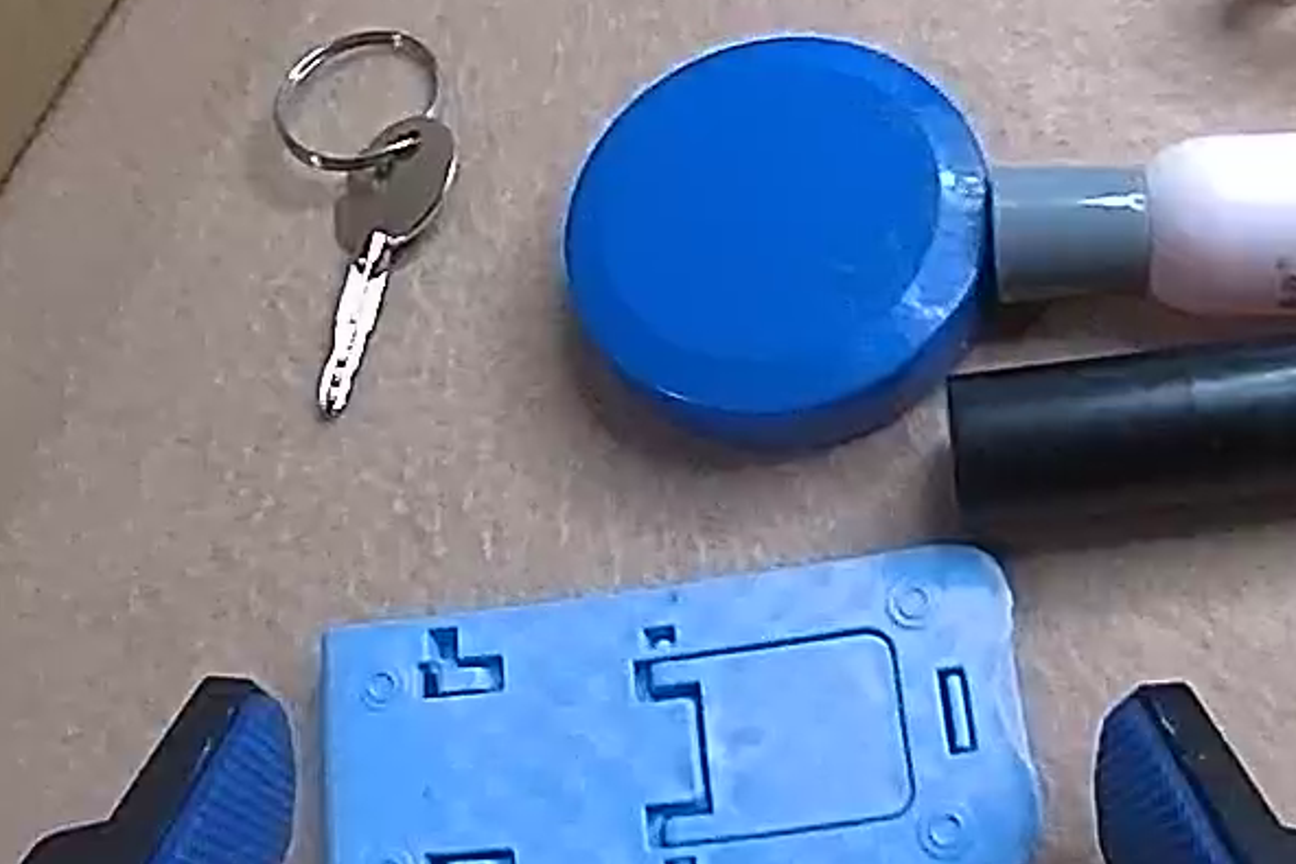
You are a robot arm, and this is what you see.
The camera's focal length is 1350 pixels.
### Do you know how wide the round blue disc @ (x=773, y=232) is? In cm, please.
4.8 centimeters

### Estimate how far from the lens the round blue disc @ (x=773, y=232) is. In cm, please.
15.1 centimeters

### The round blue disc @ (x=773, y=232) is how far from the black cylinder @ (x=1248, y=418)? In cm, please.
5.6 centimeters

